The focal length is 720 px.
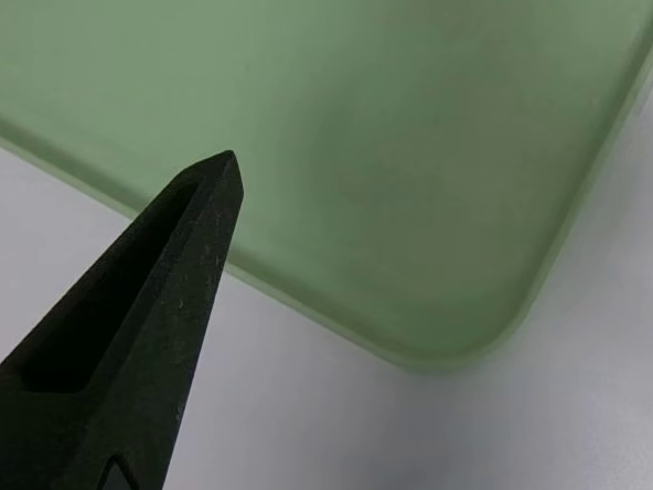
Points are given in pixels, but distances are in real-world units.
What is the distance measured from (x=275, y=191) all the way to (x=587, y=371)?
0.398 feet

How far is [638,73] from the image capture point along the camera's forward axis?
0.225 metres

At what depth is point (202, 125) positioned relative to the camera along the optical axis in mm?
262

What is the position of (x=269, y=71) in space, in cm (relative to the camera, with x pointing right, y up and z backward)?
(-1.9, 6.2, -25.8)

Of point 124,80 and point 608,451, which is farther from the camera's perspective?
point 124,80

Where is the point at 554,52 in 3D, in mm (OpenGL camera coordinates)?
(77, 66, -233)

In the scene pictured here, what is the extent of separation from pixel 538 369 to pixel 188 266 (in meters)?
0.160

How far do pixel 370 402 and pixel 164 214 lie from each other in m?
0.151

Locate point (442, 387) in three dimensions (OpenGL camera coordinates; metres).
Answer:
(0.039, -0.047, -0.235)

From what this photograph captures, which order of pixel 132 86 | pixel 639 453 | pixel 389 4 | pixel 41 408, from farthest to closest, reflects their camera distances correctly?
pixel 132 86, pixel 389 4, pixel 639 453, pixel 41 408

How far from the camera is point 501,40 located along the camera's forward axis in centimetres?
23.7

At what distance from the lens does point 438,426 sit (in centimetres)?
23.4

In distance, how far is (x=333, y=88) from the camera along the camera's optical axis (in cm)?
25.1

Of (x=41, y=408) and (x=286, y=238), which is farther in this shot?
(x=286, y=238)

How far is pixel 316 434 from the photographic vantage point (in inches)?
9.63

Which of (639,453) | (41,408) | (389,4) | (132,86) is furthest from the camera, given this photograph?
(132,86)

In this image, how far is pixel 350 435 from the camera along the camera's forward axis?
0.242 m

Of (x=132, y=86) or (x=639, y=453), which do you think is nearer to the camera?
(x=639, y=453)

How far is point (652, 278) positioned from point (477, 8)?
0.110m

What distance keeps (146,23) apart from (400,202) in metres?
0.116

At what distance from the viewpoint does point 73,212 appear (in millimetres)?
274

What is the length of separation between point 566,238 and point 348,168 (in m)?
0.078

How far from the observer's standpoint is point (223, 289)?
0.844 feet
